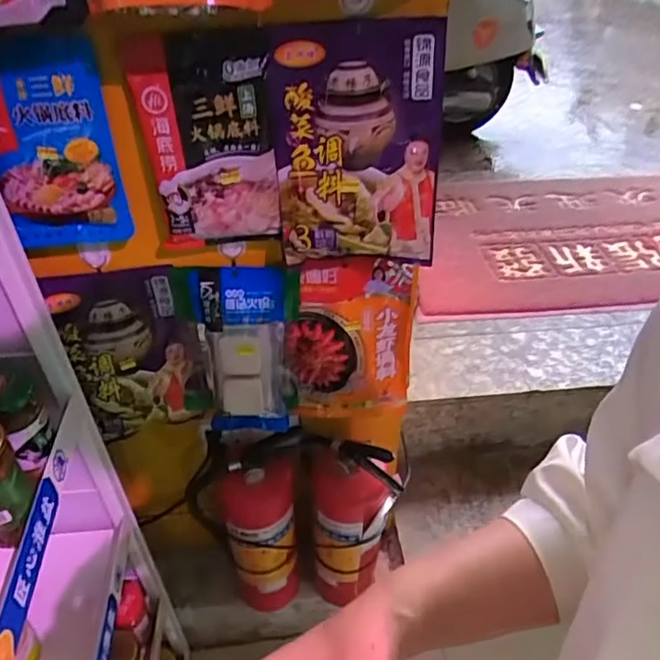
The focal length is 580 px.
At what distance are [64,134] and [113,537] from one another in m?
0.574

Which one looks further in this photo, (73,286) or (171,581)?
(171,581)

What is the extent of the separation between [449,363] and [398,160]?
70.6 centimetres

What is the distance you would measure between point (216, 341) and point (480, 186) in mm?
1288

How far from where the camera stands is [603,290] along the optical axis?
4.804 feet

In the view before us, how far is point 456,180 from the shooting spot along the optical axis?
184.6 cm

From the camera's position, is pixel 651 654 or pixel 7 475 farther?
pixel 7 475

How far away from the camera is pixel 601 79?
2.442m

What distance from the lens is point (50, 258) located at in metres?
0.733

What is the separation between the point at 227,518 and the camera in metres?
0.918

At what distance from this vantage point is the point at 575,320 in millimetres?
1393

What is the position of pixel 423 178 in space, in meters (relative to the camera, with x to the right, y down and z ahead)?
(0.107, -0.174, 0.673)

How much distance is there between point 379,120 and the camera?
2.109 ft

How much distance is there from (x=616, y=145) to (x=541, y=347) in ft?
3.919

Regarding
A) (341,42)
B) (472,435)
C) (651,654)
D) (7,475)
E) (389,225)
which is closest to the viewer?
(651,654)

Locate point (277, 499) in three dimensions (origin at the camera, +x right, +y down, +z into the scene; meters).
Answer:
(-0.084, 0.273, 0.930)

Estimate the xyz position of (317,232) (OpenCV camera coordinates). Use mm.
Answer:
(-15, -116, 693)

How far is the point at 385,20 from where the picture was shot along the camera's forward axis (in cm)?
58.6

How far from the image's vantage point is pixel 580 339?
1.347m

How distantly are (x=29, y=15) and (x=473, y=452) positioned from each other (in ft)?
3.756

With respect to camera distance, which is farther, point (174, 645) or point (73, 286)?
point (174, 645)

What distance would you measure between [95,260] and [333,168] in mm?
335

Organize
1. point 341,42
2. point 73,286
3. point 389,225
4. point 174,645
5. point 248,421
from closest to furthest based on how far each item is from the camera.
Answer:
point 341,42 < point 389,225 < point 73,286 < point 248,421 < point 174,645
